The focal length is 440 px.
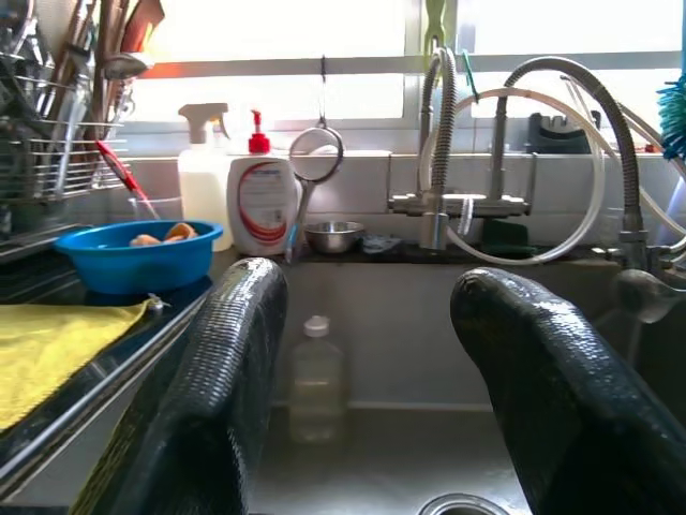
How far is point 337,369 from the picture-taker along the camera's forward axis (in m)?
0.555

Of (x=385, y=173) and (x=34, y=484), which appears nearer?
(x=34, y=484)

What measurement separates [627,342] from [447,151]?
40.1 cm

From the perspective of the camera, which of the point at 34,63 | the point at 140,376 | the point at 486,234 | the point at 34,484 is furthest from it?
the point at 486,234

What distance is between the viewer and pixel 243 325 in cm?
6.8

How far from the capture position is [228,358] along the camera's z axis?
0.061 metres

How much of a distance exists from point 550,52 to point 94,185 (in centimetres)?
67.7

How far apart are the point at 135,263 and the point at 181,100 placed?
31.9cm

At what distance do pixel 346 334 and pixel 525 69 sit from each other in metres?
0.408

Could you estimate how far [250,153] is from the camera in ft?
1.869

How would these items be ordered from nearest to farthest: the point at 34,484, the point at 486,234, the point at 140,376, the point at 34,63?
the point at 34,484, the point at 140,376, the point at 34,63, the point at 486,234

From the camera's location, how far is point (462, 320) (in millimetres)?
101

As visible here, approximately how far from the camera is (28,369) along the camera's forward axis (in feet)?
0.919

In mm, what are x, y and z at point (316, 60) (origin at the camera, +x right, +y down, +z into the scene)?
(-43, -272, 598)

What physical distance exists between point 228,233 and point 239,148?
0.116 meters

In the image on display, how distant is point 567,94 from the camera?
0.526 meters

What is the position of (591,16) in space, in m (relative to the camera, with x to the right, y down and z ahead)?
(0.366, -0.358, 0.640)

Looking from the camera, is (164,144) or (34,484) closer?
(34,484)

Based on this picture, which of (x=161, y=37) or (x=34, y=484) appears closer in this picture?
(x=34, y=484)

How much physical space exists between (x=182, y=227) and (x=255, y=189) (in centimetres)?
10.6

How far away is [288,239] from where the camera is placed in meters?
0.580

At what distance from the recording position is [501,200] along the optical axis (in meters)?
0.558

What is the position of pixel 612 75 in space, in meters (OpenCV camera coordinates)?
(0.383, -0.259, 0.615)
